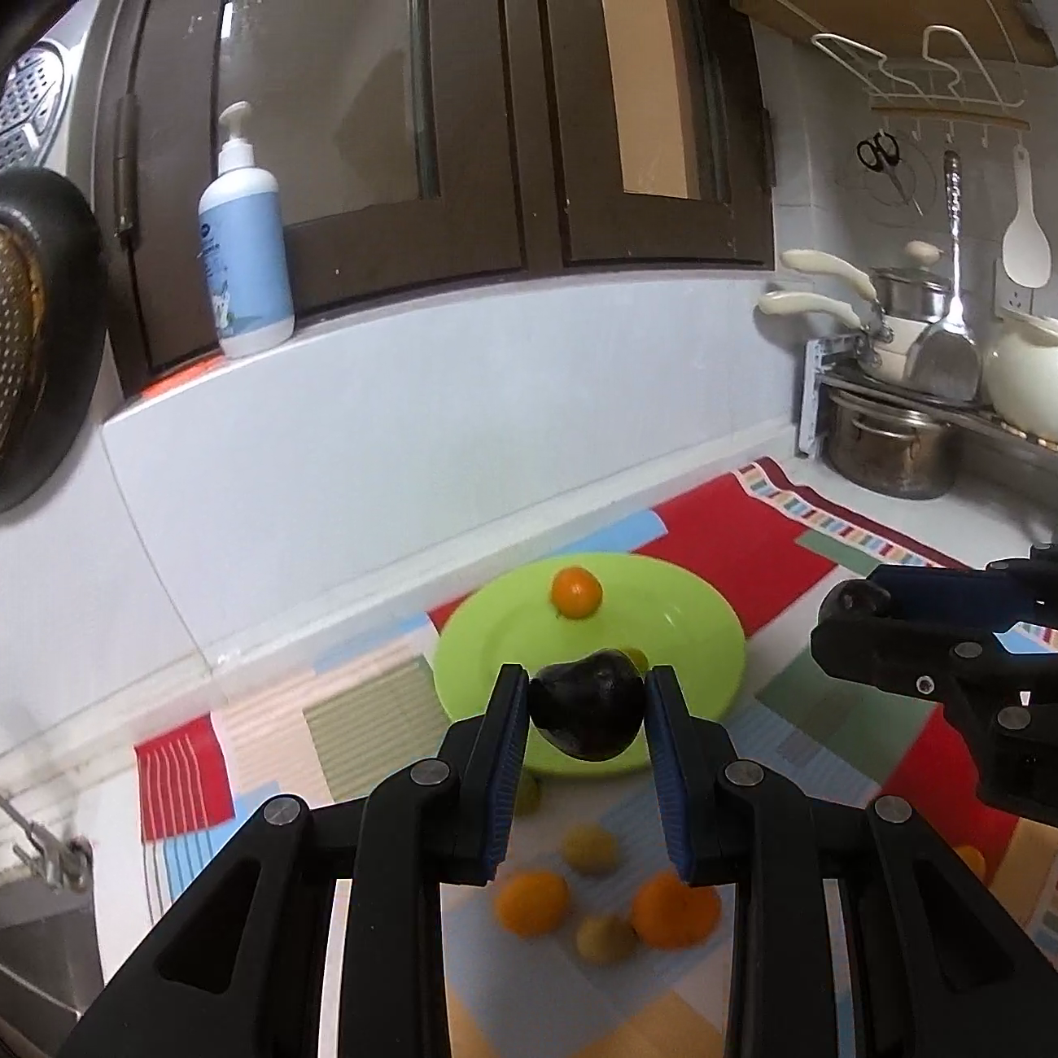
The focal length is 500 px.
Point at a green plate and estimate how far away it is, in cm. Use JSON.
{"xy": [657, 608], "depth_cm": 38.8}
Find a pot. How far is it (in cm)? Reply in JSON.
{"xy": [887, 449], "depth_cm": 50.7}
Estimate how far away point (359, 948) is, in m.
0.041
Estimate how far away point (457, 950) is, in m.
0.184
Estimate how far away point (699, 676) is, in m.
0.321
